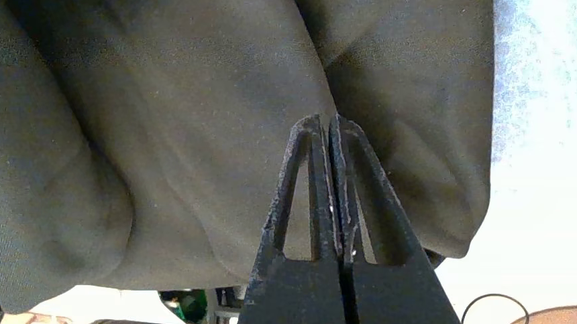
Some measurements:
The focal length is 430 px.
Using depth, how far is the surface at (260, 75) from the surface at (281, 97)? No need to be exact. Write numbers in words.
Twelve millimetres
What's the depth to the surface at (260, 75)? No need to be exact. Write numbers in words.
One hundred sixty-nine millimetres
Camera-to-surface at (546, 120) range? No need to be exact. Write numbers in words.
One hundred ninety-nine millimetres
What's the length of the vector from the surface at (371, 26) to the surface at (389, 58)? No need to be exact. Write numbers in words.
Fourteen millimetres
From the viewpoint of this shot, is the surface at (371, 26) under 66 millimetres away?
Nope
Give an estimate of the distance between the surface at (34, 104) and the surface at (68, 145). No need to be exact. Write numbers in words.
Twenty-four millimetres
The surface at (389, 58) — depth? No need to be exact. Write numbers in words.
One hundred sixty-five millimetres
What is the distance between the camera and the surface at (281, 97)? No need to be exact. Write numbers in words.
One hundred sixty-eight millimetres
